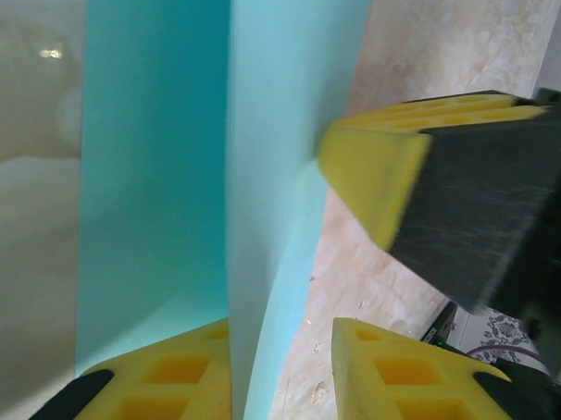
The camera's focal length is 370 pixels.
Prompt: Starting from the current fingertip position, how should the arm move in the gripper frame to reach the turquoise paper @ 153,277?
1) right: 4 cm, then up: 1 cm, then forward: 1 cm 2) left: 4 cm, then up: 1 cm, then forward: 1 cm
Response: 2

